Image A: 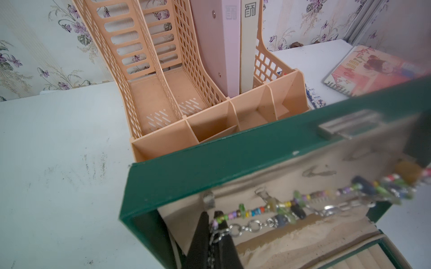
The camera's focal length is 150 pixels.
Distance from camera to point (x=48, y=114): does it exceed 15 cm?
yes
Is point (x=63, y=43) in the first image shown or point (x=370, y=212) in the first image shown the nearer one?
point (x=370, y=212) in the first image shown
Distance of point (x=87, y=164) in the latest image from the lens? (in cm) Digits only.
29.4
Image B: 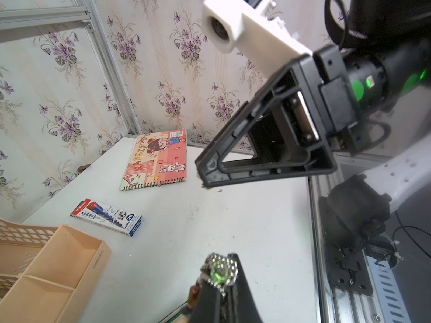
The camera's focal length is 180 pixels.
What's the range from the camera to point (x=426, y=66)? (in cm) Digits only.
12.4
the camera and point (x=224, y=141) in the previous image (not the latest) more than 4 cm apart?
yes
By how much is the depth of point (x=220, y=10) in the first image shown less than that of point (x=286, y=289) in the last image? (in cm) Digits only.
16.1
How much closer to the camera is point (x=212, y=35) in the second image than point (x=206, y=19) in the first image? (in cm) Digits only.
7.2
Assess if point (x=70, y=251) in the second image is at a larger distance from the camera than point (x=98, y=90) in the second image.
no
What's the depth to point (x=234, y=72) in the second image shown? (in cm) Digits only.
57.8
